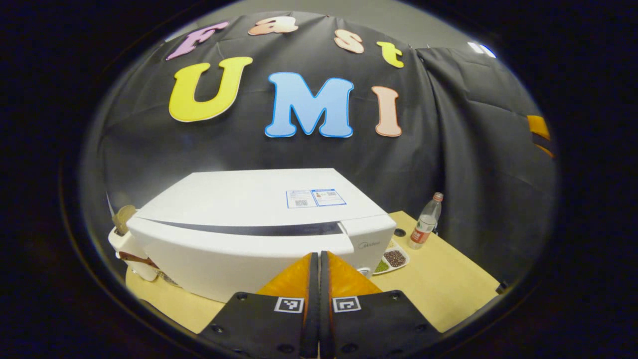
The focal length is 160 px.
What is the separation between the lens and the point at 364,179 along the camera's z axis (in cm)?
71.6

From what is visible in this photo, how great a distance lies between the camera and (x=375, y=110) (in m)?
0.654

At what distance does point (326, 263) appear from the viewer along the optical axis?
11.4 centimetres

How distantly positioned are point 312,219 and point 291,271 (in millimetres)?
97

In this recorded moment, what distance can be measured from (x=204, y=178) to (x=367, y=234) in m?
0.382

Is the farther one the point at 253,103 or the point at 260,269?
the point at 253,103

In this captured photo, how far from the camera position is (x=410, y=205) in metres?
0.816

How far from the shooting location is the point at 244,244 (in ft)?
0.469

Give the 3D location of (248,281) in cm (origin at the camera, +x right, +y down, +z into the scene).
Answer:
(-9.2, 14.6, 15.2)

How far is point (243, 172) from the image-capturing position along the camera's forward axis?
383mm

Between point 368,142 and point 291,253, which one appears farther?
point 368,142

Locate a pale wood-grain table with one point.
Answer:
[438, 284]

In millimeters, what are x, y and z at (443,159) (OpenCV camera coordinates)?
(716, -144, 709)

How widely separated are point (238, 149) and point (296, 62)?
1.596ft

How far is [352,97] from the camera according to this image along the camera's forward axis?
603mm

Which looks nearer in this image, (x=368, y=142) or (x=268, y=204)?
(x=268, y=204)

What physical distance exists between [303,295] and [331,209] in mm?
157

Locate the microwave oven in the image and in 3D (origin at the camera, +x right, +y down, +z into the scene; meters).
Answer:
[249, 219], at (-0.090, 0.055, 0.184)

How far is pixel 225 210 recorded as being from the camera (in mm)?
199
